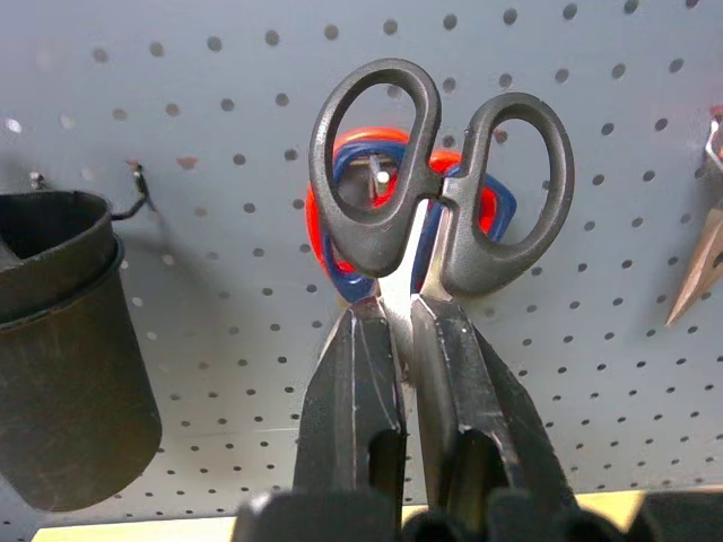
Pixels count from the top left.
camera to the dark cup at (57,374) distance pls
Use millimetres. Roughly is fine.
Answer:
approximately 153 mm
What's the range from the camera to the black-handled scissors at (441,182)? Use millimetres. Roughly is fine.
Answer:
approximately 101 mm
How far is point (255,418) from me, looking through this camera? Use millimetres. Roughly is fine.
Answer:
approximately 291 mm
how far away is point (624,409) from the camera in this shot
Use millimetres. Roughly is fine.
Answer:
approximately 290 mm
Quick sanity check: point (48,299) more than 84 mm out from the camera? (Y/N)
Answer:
Y
